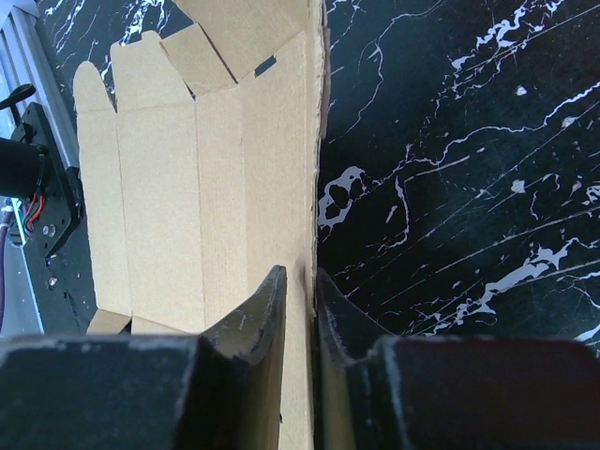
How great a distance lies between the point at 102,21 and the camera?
0.40 metres

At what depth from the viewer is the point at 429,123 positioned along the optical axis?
205 millimetres

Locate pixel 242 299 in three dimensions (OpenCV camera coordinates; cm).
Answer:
(-3.9, 4.5, 23.4)

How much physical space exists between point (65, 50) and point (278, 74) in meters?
0.41

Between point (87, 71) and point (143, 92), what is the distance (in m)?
0.07

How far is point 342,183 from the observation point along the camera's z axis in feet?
0.75

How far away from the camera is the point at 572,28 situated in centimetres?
17.4

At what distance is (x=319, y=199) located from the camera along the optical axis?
0.24m

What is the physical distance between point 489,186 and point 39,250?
1.478ft

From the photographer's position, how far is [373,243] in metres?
0.21

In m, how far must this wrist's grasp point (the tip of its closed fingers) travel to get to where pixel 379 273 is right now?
0.08

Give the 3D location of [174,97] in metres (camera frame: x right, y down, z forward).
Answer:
(-0.086, -0.088, 0.244)

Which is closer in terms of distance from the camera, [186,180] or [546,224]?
[546,224]

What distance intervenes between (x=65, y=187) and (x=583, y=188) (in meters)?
0.45

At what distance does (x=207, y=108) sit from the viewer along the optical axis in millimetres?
230

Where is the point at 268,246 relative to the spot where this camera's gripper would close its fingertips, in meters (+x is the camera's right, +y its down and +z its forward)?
(-0.018, -0.010, 0.054)

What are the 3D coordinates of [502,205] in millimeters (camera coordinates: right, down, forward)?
(99, -12, 182)

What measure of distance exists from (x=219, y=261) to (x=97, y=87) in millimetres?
180

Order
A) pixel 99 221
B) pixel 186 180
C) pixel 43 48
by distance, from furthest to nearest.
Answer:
pixel 43 48
pixel 99 221
pixel 186 180

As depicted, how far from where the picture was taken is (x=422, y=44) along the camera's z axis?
21.2cm

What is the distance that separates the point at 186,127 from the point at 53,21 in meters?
0.38

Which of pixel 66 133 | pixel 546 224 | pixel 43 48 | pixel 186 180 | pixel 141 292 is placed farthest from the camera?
pixel 43 48

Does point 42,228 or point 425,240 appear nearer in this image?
point 425,240

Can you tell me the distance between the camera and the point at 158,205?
0.27 meters

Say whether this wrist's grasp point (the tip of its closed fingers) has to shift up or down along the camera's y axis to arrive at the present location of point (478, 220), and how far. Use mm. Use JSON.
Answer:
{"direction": "up", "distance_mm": 24}

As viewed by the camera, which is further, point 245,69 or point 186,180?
point 186,180

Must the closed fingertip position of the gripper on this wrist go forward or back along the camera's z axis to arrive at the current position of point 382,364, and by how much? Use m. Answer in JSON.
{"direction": "back", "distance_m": 0.112}
